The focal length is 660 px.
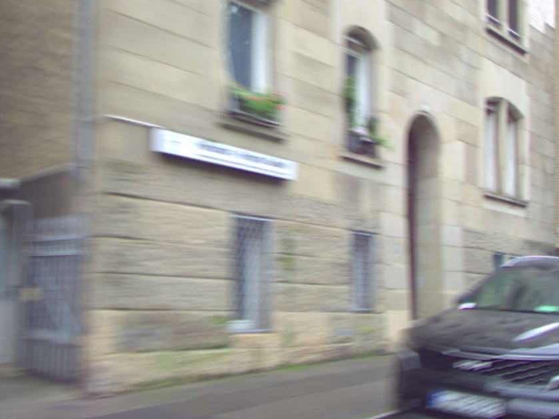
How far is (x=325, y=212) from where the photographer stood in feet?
32.9

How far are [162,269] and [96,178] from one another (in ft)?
4.12

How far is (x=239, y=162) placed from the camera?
8.58m

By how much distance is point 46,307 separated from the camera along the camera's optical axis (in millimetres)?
7785

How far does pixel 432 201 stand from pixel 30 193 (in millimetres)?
7639

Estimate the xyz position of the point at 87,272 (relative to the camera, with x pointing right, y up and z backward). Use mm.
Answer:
(-2173, -675, -7200)

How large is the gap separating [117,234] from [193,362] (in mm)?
1772

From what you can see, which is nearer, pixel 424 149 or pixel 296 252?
pixel 296 252

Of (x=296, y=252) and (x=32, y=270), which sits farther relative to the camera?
(x=296, y=252)

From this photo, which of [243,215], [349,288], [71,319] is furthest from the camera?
[349,288]

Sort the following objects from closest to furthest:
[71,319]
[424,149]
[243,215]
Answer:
[71,319] → [243,215] → [424,149]

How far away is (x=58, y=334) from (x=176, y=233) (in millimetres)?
1812

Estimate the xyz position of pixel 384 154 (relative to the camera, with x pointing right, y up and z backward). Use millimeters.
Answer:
(1672, 849, -11423)

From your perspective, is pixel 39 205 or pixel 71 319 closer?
pixel 71 319

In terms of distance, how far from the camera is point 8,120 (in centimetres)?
899

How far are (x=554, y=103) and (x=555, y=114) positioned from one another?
13.1 inches

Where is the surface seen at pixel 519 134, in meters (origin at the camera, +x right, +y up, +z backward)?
(5.23, 1.55, -15.93)

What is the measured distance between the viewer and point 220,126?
28.1 feet

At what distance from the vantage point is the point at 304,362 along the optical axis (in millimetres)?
9165

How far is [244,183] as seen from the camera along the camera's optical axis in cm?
878

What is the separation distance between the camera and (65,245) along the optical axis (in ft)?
25.0

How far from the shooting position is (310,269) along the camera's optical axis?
9.58 m

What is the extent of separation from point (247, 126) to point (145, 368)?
347cm
